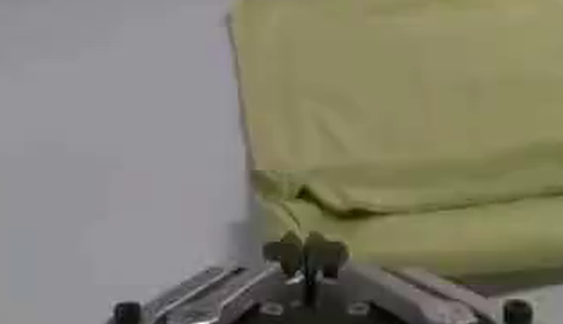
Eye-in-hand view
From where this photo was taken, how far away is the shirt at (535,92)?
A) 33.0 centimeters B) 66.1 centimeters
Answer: A)
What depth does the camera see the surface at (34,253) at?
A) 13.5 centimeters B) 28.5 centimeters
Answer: B)
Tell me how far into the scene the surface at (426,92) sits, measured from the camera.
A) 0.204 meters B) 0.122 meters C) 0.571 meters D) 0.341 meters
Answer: D)
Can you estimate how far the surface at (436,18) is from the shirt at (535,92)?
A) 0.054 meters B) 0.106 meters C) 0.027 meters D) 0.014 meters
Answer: B)
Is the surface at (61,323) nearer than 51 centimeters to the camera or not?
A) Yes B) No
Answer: A)
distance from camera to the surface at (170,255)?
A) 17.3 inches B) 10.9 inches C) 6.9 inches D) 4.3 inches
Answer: B)
